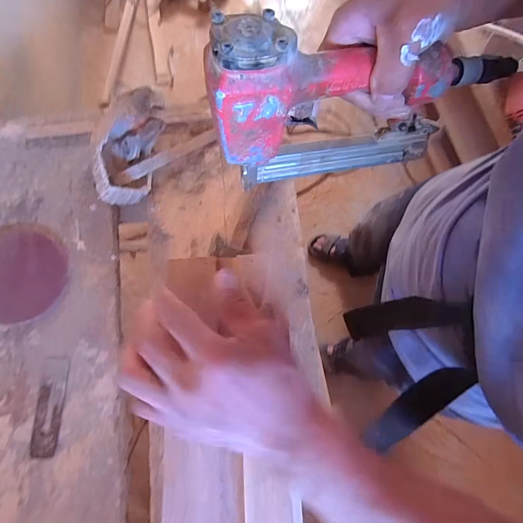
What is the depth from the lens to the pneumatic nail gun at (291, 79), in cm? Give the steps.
Opposite edges: (204, 70), (517, 70)
Real span across the view ≈ 27.7 cm
Span in the image = 517 - 204 = 313 px
Focal length ≈ 350 px
Distance from the camera = focal length · real span / span in the image = 350 · 27.7 / 313 = 31.0 cm
